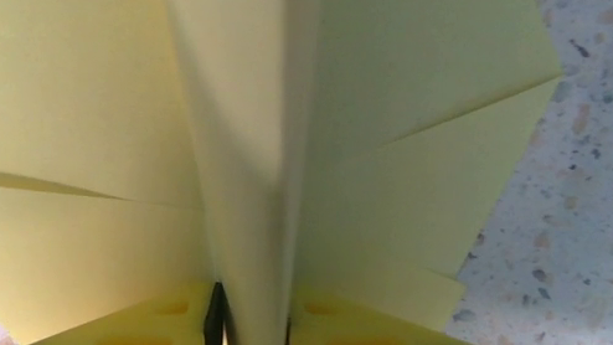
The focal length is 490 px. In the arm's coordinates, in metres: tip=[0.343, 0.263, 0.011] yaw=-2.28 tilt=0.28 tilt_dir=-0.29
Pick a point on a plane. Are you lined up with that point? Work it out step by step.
Plane: pixel (250, 72)
Where the gripper would land: (246, 307)
Offset right in the image ≈ 0.002 m
Offset up in the image ≈ 0.045 m
Image right, in the arm's axes = (cos(yaw), sin(yaw)) = (cos(-2.28), sin(-2.28)) = (-0.651, -0.759)
Image up, in the arm's axes = (-sin(yaw), cos(yaw)) = (0.759, -0.651)
Move = offset right × image right + offset up × image up = 0.002 × (-0.651, -0.759) + 0.045 × (0.759, -0.651) = (0.033, -0.031) m
New position = tip + move = (0.343, 0.263) + (0.033, -0.031) = (0.376, 0.232) m
Length of the move = √(0.033² + (-0.031)²) = 0.045 m
Lined up (within 0.02 m)? 0.045 ≥ 0.02, so no
